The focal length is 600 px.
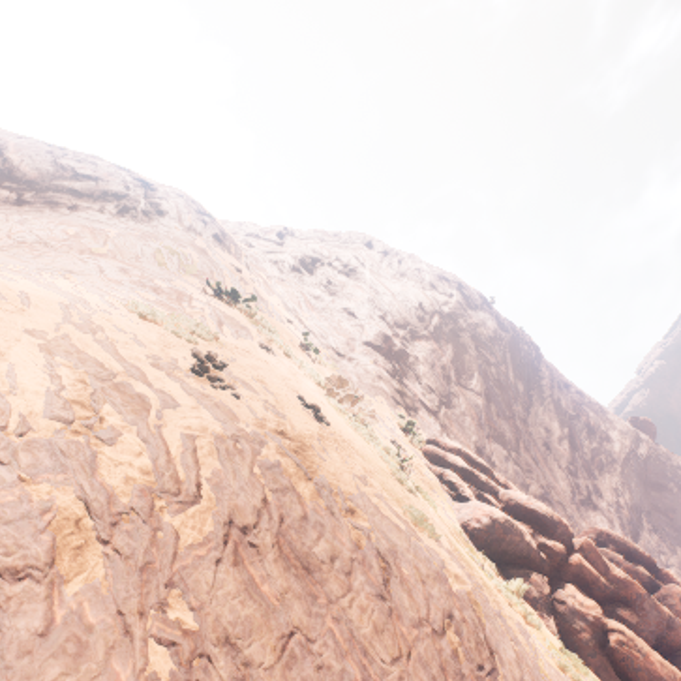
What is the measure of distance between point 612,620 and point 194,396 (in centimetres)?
1335

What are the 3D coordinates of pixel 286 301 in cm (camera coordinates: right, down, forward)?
(-233, -162, 2599)

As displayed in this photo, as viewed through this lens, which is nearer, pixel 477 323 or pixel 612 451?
pixel 477 323

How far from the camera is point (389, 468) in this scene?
37.1ft

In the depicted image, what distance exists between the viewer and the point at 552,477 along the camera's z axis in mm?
38565

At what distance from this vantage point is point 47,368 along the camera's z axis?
214 inches

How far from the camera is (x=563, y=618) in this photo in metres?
14.2

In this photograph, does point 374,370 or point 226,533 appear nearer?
point 226,533

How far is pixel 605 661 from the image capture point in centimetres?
1374

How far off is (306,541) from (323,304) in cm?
2284

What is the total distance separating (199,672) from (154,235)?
16402mm

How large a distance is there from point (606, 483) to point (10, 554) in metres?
47.3

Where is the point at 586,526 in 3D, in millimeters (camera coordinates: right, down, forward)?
(15383, 11708, 37002)

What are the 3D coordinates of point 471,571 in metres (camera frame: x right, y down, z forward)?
(2.03, 3.58, 9.08)

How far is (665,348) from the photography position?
76.4m

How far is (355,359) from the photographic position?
2445 centimetres

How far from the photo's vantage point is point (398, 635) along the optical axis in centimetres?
608

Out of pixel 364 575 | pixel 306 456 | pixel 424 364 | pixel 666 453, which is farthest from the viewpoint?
pixel 666 453

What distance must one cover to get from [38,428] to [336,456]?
4.93m

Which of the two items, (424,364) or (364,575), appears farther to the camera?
(424,364)

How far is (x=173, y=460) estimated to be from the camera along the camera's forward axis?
553 cm

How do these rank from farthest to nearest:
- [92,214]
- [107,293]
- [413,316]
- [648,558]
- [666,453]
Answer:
[666,453]
[413,316]
[648,558]
[92,214]
[107,293]

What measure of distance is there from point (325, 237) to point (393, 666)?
33677mm
